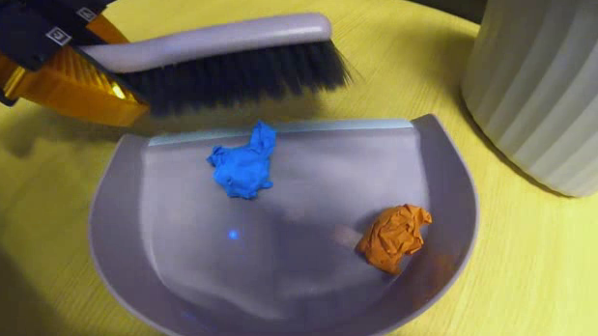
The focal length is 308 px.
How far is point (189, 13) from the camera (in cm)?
35.6
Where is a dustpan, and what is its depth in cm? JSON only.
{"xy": [197, 238], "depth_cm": 17.3}
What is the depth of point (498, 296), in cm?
13.1
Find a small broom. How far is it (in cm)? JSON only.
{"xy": [224, 58], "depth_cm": 13.7}
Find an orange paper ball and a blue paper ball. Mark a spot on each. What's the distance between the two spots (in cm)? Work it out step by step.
Orange paper ball: at (394, 237), depth ≈ 15.0 cm
Blue paper ball: at (242, 164), depth ≈ 18.0 cm
Difference across the image ≈ 9.3 cm
Depth difference = 18.0 - 15.0 = 3.0 cm
Distance = √(difference across the image² + depth difference²) = √(9.3² + 3.0²) = 9.8 cm
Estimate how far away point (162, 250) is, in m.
0.172
